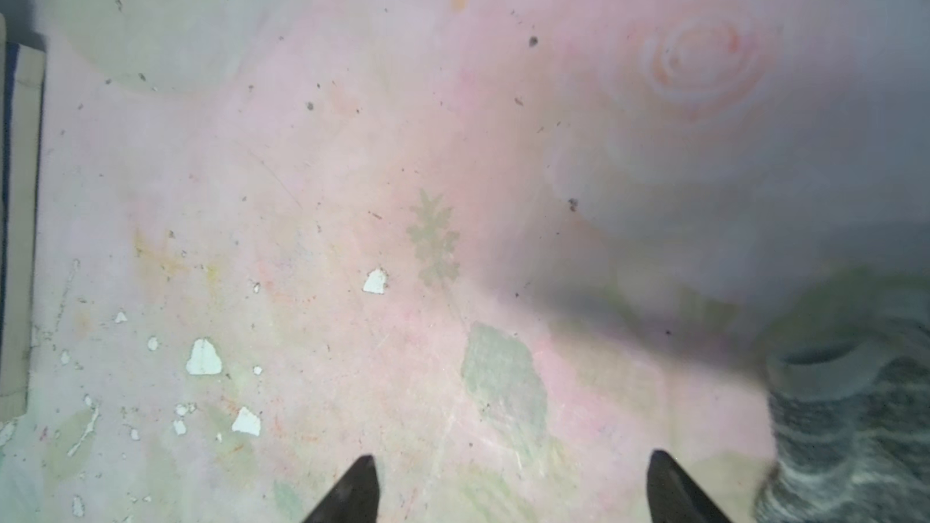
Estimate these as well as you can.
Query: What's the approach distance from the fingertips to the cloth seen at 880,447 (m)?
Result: Close to 0.021 m.
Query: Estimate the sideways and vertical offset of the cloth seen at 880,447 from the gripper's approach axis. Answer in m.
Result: You'd move 0.115 m right and 0.020 m down.
